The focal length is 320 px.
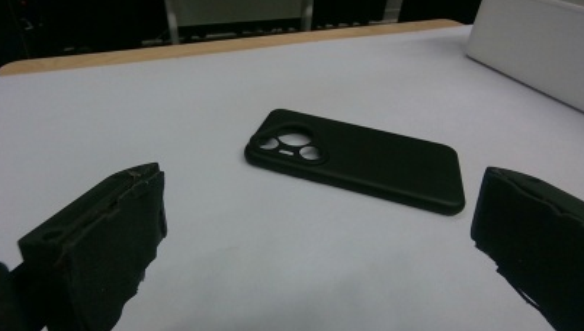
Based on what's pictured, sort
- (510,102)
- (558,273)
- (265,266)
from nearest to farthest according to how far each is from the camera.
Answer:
(558,273)
(265,266)
(510,102)

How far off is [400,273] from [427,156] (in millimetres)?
111

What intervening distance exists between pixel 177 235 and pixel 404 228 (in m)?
0.14

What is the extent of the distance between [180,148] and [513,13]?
0.42 m

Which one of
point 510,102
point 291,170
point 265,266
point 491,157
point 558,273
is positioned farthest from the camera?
point 510,102

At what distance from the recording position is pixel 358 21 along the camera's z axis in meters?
2.50

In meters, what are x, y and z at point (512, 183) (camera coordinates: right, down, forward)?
(0.054, 0.004, 0.077)

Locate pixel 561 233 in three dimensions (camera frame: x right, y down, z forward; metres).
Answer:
(0.056, 0.014, 0.066)

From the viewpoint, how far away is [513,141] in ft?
0.98

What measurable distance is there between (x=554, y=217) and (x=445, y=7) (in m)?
1.51

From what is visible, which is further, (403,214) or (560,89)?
(560,89)

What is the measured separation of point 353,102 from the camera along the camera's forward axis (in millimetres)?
334

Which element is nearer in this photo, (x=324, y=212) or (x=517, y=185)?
(x=517, y=185)

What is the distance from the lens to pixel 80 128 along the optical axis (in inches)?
10.47

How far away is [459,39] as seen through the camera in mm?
518

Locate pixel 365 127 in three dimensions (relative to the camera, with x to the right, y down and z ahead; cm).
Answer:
(6.5, -3.4, 27.9)

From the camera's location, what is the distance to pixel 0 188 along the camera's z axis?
0.21 metres

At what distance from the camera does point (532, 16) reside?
36.9 centimetres

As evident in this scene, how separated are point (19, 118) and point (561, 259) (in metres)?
0.36

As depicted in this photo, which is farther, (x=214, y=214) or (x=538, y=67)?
(x=538, y=67)

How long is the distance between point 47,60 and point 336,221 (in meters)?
0.43

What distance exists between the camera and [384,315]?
163mm

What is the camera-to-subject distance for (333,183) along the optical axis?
23.2cm
